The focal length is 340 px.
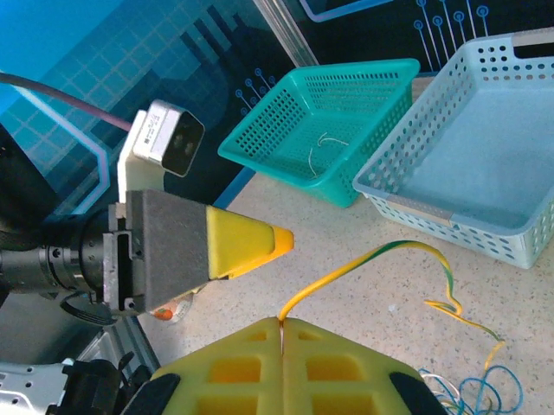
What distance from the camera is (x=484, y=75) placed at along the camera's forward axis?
1.655ft

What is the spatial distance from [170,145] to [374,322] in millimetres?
310

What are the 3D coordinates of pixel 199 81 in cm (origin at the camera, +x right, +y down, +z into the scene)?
(-17.1, -28.2, 73.4)

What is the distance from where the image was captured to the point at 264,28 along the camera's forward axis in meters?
0.787

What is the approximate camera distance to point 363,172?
44.6 centimetres

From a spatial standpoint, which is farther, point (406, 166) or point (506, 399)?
point (406, 166)

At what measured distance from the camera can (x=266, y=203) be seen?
680 mm

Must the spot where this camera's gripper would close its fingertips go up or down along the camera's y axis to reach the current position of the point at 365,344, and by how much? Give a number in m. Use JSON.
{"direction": "down", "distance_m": 0.120}

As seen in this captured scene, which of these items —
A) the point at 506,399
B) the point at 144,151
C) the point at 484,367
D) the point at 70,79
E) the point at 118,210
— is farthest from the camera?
the point at 70,79

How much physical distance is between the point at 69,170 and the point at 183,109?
0.529 meters

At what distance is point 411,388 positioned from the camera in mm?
59

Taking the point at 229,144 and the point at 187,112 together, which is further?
the point at 229,144

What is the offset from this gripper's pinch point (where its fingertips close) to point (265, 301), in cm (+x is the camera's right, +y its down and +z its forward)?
(-2.1, 10.4, 42.7)

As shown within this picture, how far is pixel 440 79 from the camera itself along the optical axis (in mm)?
479

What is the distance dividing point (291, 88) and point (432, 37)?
29.2 cm

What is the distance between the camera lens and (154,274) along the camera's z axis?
0.158 metres

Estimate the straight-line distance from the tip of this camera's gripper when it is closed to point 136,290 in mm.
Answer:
108

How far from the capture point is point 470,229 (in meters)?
0.340

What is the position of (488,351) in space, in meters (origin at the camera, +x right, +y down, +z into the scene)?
(0.200, 0.134, 0.319)

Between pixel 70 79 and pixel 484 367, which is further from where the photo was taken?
pixel 70 79

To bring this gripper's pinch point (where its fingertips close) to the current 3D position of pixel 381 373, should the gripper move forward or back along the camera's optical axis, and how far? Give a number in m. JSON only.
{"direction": "back", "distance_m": 0.030}

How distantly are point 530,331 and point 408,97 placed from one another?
13.72 inches

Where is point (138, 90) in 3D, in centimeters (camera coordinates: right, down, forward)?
(-27.8, -24.1, 67.1)

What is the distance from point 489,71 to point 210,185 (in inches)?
23.08

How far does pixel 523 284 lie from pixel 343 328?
19.9 centimetres

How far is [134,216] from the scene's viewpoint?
6.66 inches

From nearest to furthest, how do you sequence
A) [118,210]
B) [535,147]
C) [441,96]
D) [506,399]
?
1. [118,210]
2. [506,399]
3. [535,147]
4. [441,96]
